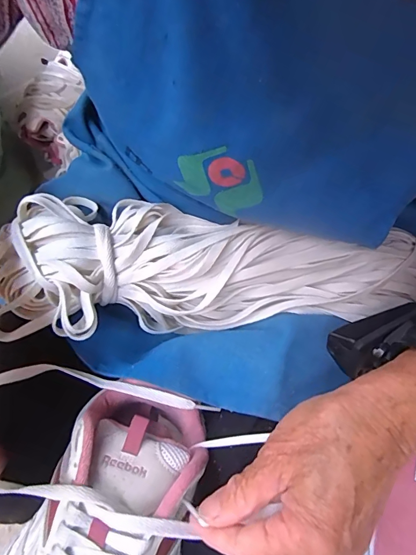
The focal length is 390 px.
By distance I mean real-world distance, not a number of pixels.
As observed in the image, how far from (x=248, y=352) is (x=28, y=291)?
0.167 metres

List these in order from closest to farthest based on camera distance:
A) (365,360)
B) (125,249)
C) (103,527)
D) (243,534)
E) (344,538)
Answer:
1. (344,538)
2. (243,534)
3. (103,527)
4. (365,360)
5. (125,249)

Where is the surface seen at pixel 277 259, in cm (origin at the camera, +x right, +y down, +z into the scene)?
(5.5, -1.5, 30.8)

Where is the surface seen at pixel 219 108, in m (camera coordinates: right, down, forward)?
(0.007, -0.102, 0.229)

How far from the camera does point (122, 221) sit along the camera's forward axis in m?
0.315

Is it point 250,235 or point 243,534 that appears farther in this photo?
point 250,235

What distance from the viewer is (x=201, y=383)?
292mm

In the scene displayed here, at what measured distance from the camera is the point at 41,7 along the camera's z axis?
0.753 feet

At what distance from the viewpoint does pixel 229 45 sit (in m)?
0.198

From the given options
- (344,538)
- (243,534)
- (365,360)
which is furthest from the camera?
(365,360)

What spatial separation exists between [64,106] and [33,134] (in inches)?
3.42

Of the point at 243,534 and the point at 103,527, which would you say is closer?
the point at 243,534

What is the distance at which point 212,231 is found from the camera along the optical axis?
32.1 centimetres

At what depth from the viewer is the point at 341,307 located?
0.305 metres

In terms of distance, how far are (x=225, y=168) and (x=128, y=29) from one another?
10.0 cm

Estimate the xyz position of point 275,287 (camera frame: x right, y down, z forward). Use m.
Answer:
(0.055, 0.008, 0.314)

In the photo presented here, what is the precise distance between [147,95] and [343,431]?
22.1 cm

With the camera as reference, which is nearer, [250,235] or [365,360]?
[365,360]

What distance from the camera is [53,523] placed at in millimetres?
236

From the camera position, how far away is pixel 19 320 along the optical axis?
0.978 feet

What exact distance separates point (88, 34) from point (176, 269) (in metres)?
0.162

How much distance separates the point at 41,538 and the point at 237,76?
0.294 metres

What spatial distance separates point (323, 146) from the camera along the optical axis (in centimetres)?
24.0
